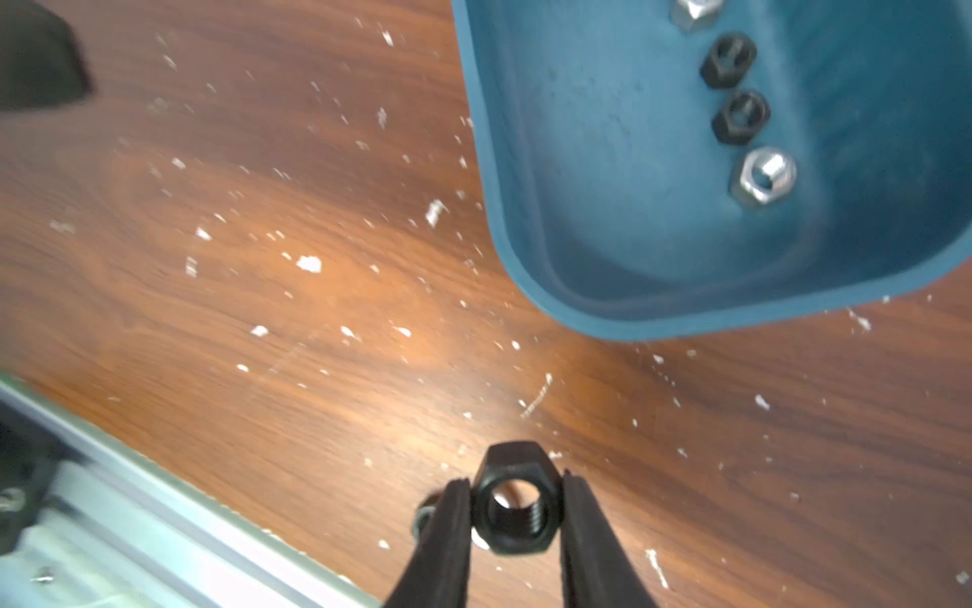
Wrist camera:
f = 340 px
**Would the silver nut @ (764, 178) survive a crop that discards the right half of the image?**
no

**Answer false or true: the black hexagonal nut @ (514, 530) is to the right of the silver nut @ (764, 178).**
false

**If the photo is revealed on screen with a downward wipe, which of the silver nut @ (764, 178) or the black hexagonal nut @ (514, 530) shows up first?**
the silver nut

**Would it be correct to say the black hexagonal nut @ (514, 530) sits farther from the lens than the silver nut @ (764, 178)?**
no

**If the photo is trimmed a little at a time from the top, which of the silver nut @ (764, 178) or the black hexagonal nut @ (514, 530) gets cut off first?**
the silver nut

